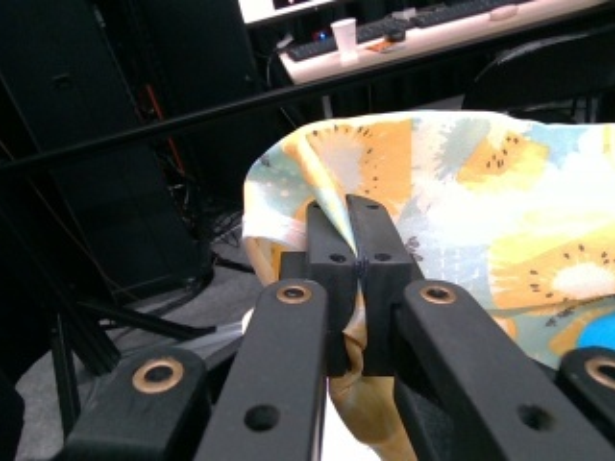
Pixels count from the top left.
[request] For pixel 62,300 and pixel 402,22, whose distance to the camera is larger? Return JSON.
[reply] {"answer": "pixel 402,22"}
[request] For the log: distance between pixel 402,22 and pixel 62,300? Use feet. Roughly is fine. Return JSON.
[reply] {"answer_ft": 5}
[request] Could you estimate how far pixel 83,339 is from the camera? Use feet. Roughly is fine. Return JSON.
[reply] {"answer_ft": 4}
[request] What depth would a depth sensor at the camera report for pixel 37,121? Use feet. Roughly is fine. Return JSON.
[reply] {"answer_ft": 4}
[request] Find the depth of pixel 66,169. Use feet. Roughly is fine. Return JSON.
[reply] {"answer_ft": 4}
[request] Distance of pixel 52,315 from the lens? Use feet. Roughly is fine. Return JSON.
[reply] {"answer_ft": 4}
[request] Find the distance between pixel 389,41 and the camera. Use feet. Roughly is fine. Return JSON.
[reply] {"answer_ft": 4}
